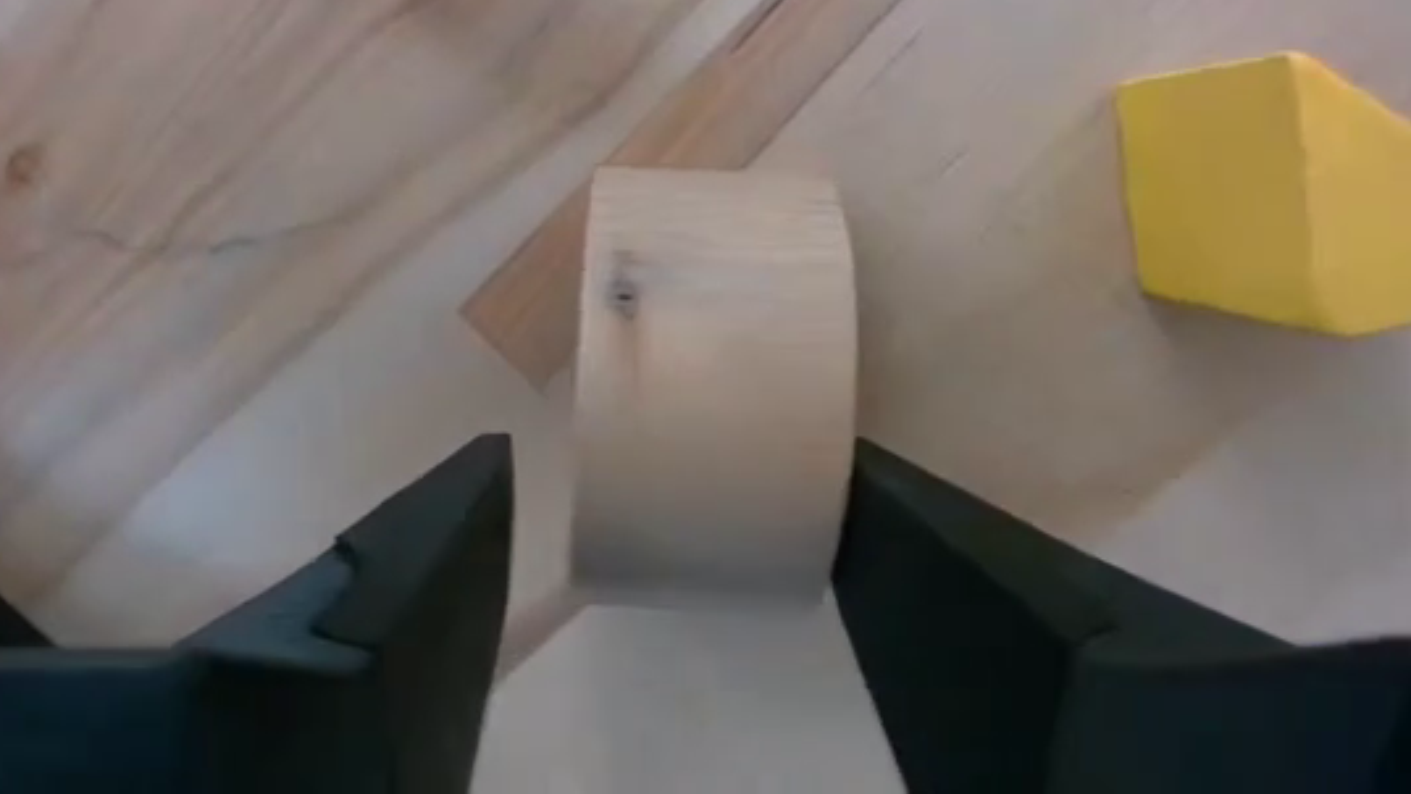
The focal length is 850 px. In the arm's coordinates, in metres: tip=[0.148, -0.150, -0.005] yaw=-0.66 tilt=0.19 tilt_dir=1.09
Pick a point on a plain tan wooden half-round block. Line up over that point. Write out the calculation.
Plain tan wooden half-round block: at (710, 385)
Where the gripper would land: (676, 477)
Offset right in the image ~ 0.003 m
Offset up in the image ~ 0.016 m
Image right, in the arm's axes = (cos(yaw), sin(yaw)) = (cos(-0.66), sin(-0.66)) = (0.790, -0.613)
Image up, in the arm's axes = (-sin(yaw), cos(yaw)) = (0.613, 0.790)
Move = offset right * image right + offset up * image up = 0.003 * (0.790, -0.613) + 0.016 * (0.613, 0.790) = (0.012, 0.011) m
Target = tip + move = (0.148, -0.150) + (0.012, 0.011) = (0.160, -0.139) m
Length of the move = sqrt(0.012**2 + 0.011**2) = 0.016 m
Lined up to begin with (within 0.02 m)? 0.016 < 0.02, so yes
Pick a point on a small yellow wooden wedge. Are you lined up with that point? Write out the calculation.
Small yellow wooden wedge: at (1273, 190)
Where the gripper would land: (676, 477)
Offset right in the image ~ 0.059 m
Offset up in the image ~ 0.036 m
Image right, in the arm's axes = (cos(yaw), sin(yaw)) = (cos(-0.66), sin(-0.66)) = (0.790, -0.613)
Image up, in the arm's axes = (-sin(yaw), cos(yaw)) = (0.613, 0.790)
Move = offset right * image right + offset up * image up = 0.059 * (0.790, -0.613) + 0.036 * (0.613, 0.790) = (0.069, -0.008) m
Target = tip + move = (0.148, -0.150) + (0.069, -0.008) = (0.217, -0.158) m
Length of the move = sqrt(0.069**2 + (-0.008)**2) = 0.069 m
Lined up (within 0.02 m)? 0.069 >= 0.02, so no
